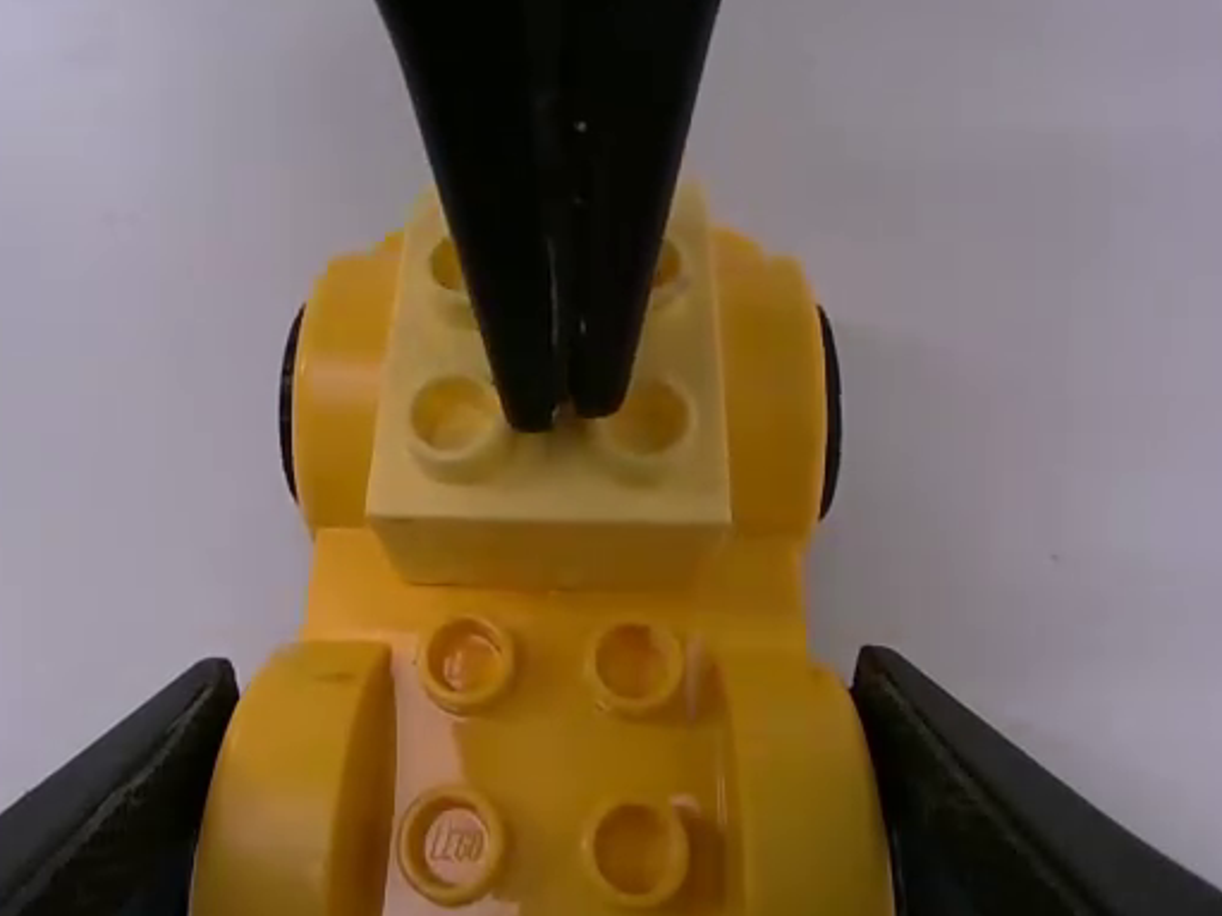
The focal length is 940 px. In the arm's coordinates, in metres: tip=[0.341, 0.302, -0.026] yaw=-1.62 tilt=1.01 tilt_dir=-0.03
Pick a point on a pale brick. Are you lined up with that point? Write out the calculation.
Pale brick: pixel (551, 498)
Spot straight below the gripper: (547, 711)
Offset right in the picture ≈ 0.001 m
Offset up in the picture ≈ 0.013 m
Picture right, in the arm's axes = (cos(yaw), sin(yaw)) = (cos(-1.62), sin(-1.62)) = (-0.049, -0.999)
Picture up, in the arm's axes = (-sin(yaw), cos(yaw)) = (0.999, -0.049)
Move = offset right · picture right + offset up · picture up = 0.001 · (-0.049, -0.999) + 0.013 · (0.999, -0.049) = (0.013, -0.002) m
New position = tip + move = (0.341, 0.302) + (0.013, -0.002) = (0.354, 0.300) m
Length of the move = √(0.013² + (-0.002)²) = 0.013 m
Lined up (within 0.02 m)? 0.013 < 0.02, so yes
